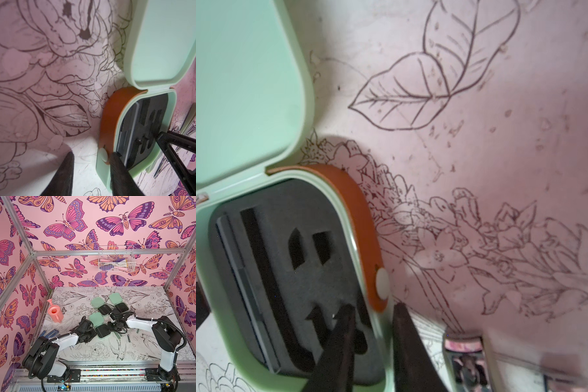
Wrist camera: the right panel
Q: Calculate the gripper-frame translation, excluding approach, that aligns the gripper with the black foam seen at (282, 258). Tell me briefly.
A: About 4.5 cm to the left and 1.3 cm up.
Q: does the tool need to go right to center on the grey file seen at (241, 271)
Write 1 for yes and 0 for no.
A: 0
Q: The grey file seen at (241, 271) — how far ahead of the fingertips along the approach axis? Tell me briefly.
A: Approximately 2.3 cm.
